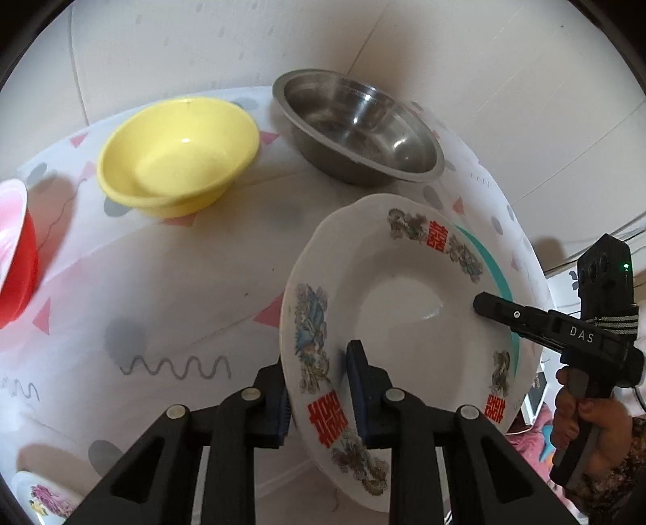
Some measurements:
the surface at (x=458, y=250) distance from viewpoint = 17.0 cm.
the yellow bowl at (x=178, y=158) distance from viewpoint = 18.0 cm.
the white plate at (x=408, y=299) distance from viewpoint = 16.0 cm.
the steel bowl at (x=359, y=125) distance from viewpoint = 27.4 cm.
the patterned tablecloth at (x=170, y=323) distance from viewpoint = 13.8 cm.
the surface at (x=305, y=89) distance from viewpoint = 21.9 cm.
